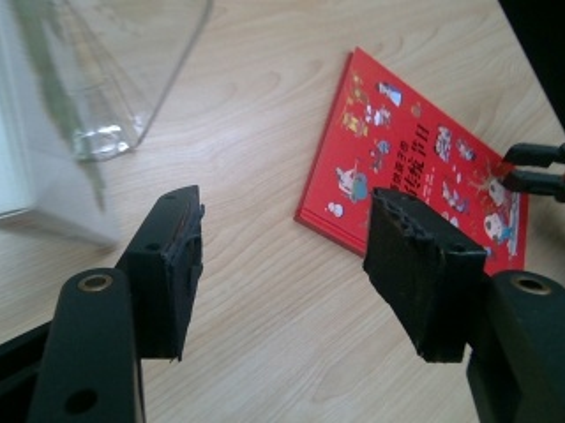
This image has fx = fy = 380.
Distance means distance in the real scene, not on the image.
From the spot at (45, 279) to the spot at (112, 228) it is 4 centimeters.
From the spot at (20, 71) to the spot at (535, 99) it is 57 centimeters.
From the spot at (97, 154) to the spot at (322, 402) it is 22 centimeters.
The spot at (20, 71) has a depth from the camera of 10 centimeters.
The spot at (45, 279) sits 20 centimeters from the camera.
